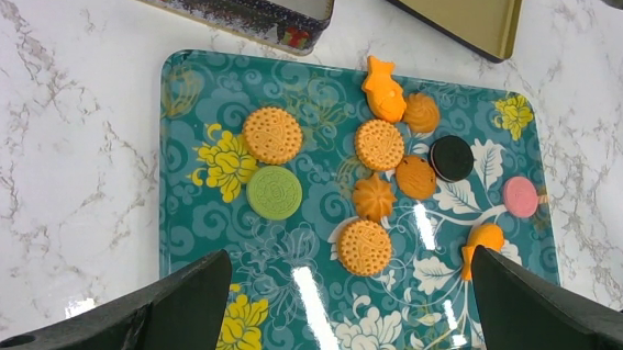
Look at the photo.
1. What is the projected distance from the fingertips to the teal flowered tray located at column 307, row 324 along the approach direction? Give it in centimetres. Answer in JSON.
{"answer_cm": 6.4}
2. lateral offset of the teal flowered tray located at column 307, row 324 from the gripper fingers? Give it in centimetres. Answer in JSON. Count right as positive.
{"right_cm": -3.5}
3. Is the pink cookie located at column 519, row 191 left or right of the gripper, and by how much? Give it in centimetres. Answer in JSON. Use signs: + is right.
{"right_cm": 17.6}
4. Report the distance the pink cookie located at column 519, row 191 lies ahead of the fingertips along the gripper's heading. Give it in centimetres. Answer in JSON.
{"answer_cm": 21.6}
